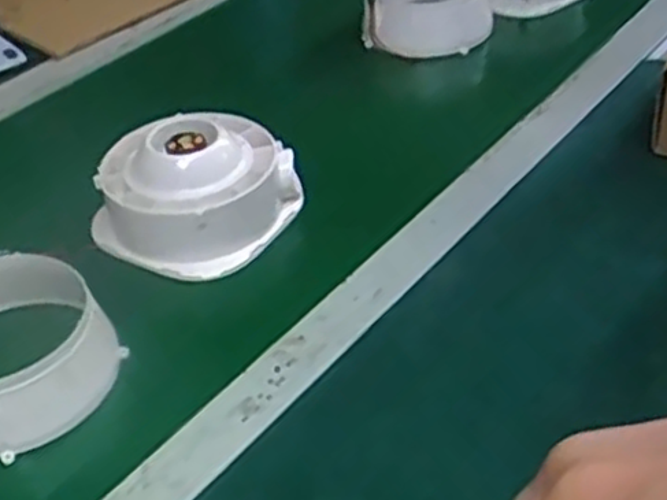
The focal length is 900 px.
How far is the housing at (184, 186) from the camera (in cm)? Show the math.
Endpoints: (95, 186), (302, 186)
Physical size ≈ 15.3 cm
Size in pixels = 302 - 95 = 207 px
Depth = focal length * physical size / size in pixels = 900 * 15.3 / 207 = 66.5 cm
